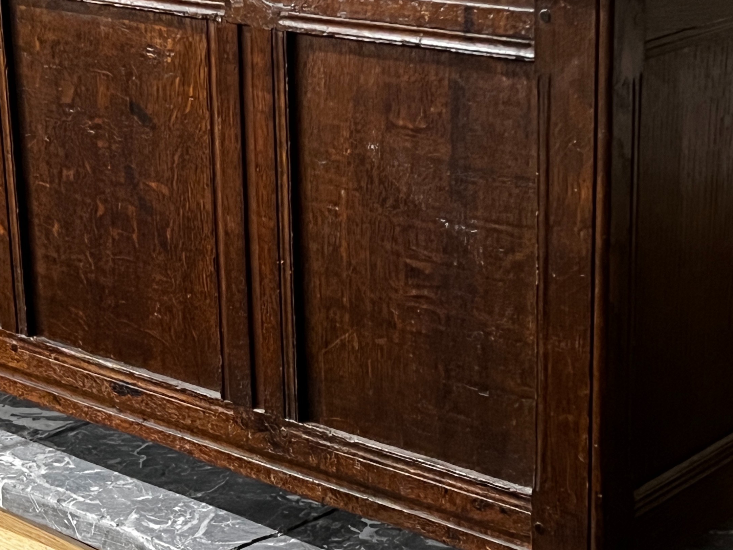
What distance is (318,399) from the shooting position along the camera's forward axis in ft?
4.49

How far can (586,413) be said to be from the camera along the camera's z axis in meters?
1.16

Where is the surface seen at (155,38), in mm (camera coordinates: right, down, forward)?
(-189, -212, 1377)

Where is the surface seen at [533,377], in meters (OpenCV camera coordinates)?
(0.13, 0.08, 1.20)

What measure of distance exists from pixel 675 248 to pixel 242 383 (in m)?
0.43

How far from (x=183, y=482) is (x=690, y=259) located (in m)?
0.61

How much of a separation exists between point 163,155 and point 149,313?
17cm

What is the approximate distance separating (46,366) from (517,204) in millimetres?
635

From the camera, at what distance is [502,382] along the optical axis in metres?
1.23

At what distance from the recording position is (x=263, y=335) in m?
1.38

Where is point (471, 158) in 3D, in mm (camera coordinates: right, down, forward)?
(81, -90, 1188)

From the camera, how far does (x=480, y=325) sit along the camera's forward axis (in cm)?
123

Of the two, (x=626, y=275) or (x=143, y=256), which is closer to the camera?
(x=626, y=275)

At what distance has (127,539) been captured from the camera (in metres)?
1.46

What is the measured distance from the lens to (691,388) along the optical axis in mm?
1268

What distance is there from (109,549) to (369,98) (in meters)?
0.54

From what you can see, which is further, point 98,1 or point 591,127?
point 98,1

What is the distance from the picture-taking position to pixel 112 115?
1439mm

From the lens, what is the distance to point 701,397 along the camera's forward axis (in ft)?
4.21

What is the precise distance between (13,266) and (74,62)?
0.82 ft

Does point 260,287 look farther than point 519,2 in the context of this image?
Yes
